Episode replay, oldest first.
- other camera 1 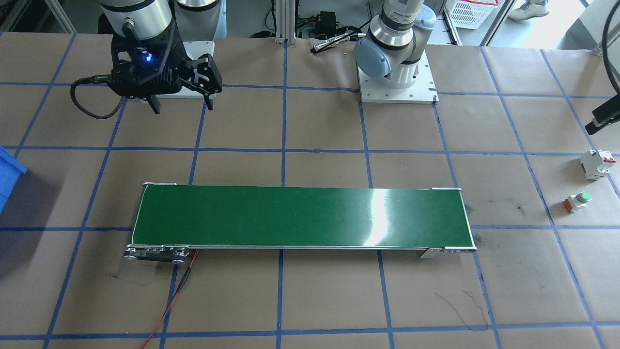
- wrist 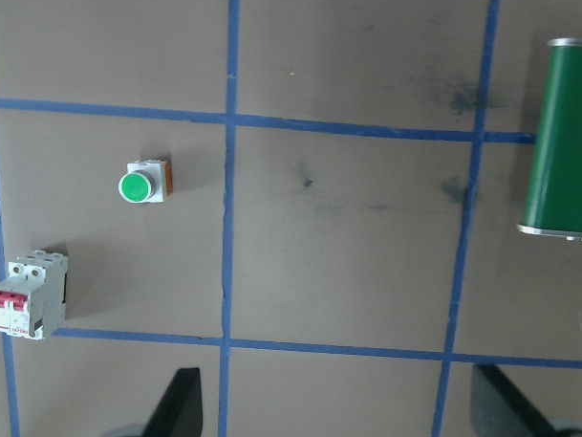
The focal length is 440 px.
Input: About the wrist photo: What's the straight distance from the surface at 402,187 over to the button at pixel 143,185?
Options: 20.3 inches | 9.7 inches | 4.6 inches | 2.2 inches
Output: 9.7 inches
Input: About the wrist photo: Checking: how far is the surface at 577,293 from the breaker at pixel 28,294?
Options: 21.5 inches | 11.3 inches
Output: 21.5 inches
